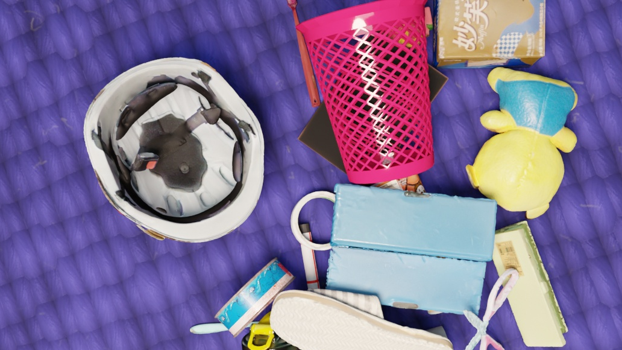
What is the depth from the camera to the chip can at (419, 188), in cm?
84.9
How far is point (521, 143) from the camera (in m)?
0.788
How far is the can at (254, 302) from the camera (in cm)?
84.4
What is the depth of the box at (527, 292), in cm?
85.1
